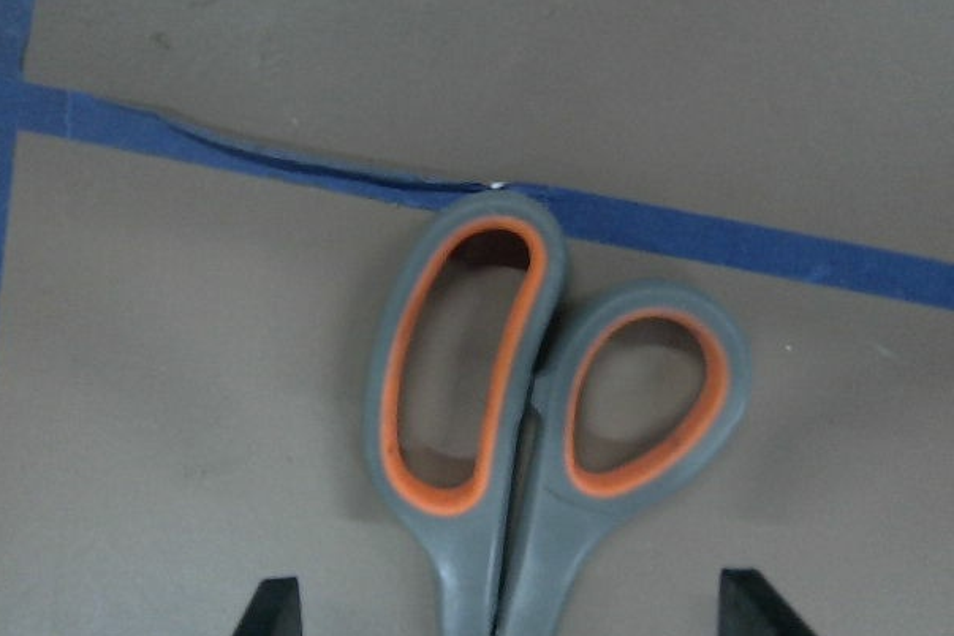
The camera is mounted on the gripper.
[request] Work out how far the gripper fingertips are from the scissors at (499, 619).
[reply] 0.9 cm
